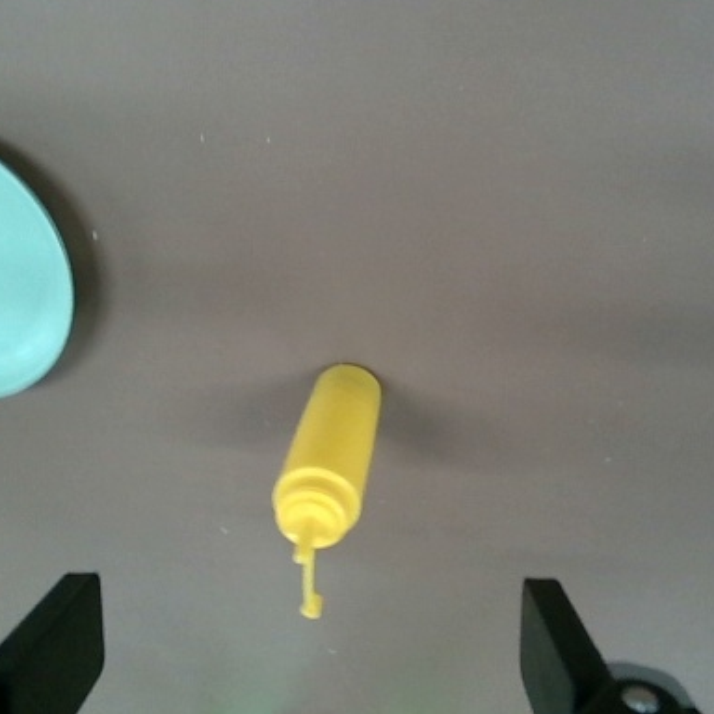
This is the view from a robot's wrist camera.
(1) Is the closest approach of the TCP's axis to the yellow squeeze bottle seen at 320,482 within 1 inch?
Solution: No.
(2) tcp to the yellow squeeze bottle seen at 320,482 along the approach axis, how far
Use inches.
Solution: 8.7 inches.
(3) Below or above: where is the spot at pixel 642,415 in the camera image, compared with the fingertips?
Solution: Above.
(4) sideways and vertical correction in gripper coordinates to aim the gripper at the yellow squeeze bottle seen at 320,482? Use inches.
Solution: Left 0.4 inches, then down 1.8 inches.
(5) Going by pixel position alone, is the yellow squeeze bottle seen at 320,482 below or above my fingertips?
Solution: Above.
